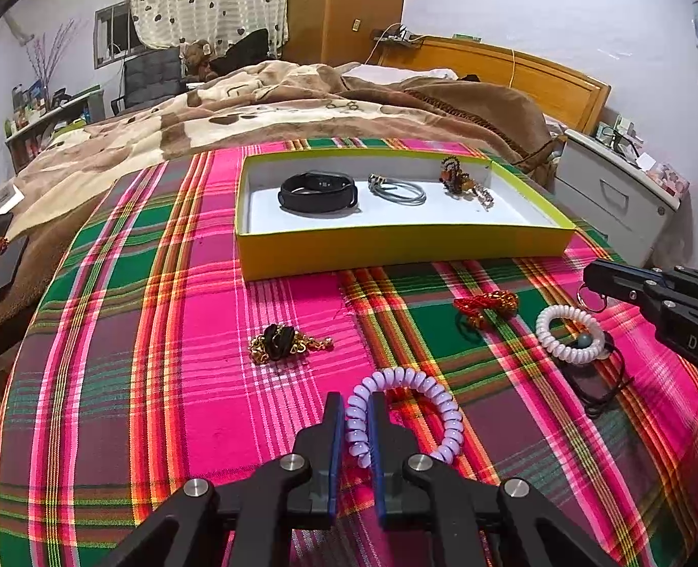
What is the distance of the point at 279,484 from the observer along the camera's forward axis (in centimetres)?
6.2

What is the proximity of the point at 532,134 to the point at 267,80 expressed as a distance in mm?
1045

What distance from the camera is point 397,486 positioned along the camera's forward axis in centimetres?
6.5

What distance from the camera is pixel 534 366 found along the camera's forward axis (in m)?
0.156

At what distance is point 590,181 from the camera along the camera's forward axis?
0.683 m

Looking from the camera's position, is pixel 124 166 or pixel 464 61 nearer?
pixel 124 166

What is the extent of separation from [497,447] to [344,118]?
80.0cm

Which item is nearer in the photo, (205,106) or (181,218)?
(181,218)

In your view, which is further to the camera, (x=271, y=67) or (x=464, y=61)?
(x=464, y=61)

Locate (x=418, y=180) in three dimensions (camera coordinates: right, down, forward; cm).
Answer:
(7.4, -11.4, 32.3)

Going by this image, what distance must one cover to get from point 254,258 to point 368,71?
1755 millimetres

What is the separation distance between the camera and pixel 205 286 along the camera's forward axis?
18.4 cm

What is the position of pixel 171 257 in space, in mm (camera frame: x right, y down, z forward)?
(-130, -22, 204)

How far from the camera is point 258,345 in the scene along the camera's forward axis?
0.490 feet

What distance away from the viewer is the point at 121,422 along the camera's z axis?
0.366 ft

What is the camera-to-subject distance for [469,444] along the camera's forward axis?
0.397 feet

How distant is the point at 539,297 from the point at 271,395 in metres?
0.196

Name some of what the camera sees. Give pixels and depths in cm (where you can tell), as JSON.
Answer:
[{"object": "dark cord", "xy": [601, 386]}, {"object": "black stone", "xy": [284, 343], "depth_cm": 14.6}, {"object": "lilac coil bracelet", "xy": [412, 412]}, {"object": "plaid cloth", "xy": [183, 396], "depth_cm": 12.8}]
